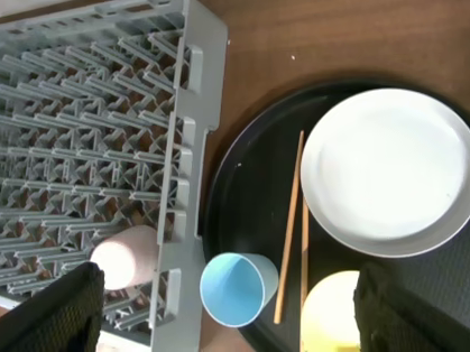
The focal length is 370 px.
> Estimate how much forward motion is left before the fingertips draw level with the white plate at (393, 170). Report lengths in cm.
29.7
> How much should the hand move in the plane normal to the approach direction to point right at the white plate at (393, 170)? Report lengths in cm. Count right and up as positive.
[18.8, -12.4]
